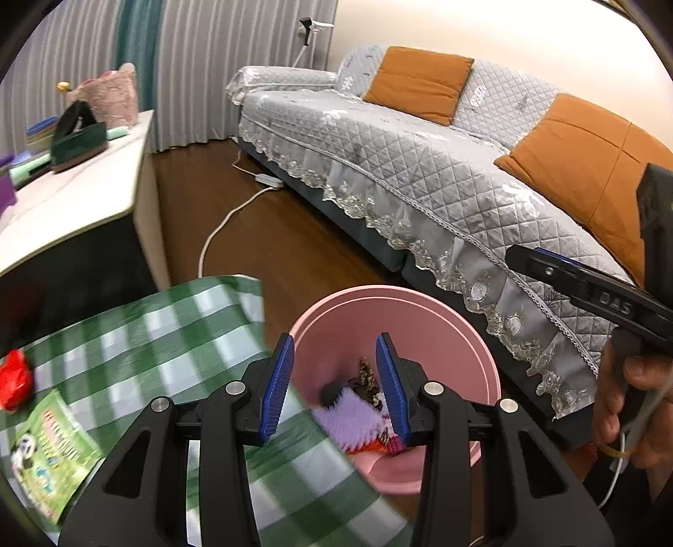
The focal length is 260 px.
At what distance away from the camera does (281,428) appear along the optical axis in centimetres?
15.5

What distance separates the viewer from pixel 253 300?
27.2 cm

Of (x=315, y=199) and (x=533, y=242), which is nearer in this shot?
(x=533, y=242)

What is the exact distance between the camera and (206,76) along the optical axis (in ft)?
4.15

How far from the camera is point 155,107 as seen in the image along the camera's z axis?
1.19 m

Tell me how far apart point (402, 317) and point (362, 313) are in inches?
2.27

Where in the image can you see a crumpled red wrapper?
(15,378)

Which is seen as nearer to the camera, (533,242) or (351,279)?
(533,242)

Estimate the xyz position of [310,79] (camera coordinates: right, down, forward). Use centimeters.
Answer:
(-16.6, -124.3, 130.5)

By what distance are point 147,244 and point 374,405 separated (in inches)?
15.47

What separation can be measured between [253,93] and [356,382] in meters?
1.44

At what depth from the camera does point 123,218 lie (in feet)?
0.53

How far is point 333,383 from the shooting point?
0.39 metres

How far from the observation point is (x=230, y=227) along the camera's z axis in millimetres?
841

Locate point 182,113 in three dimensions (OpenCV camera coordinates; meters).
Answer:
(-1.126, -1.179, 1.372)

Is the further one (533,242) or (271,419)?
(533,242)

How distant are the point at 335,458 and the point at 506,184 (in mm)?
489

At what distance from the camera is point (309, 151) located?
79.6cm
